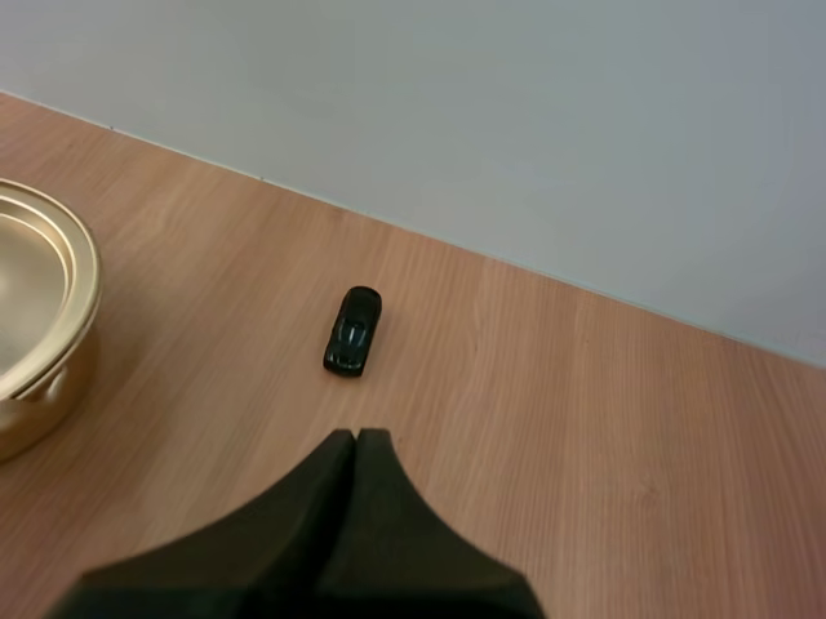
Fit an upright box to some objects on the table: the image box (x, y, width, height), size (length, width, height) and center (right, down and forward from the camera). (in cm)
black toy car: [324, 286, 58, 91]; [6.3, 2.7, 2.0]; [-4.0, 1.7, 34.1] cm

